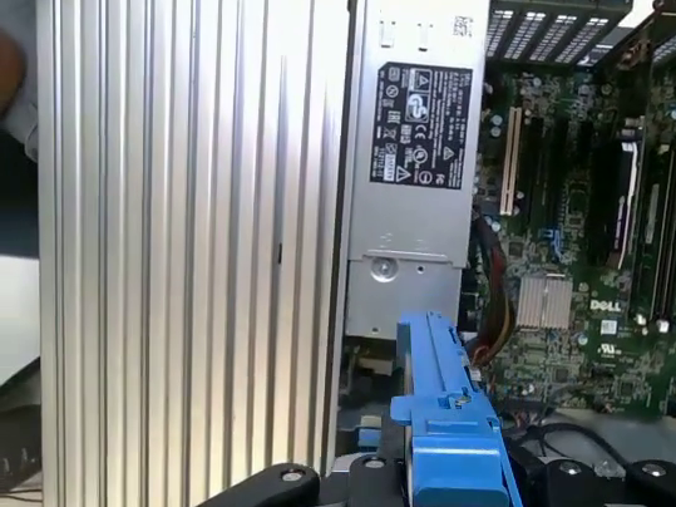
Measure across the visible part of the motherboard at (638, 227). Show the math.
Physical size ≈ 28.3 cm
Endpoints: (638, 73), (638, 414)
Size in pixels = 414 - 73 = 341 px
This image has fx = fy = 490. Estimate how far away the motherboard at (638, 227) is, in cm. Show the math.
Depth = focal length × physical size / size in pixels = 490 × 28.3 / 341 = 40.7 cm
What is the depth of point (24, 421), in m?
0.527
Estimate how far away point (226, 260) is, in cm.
44.8
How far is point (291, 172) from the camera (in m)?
0.439
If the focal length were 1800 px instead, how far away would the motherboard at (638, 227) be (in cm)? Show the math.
Depth = focal length × physical size / size in pixels = 1800 × 28.3 / 341 = 149.4 cm
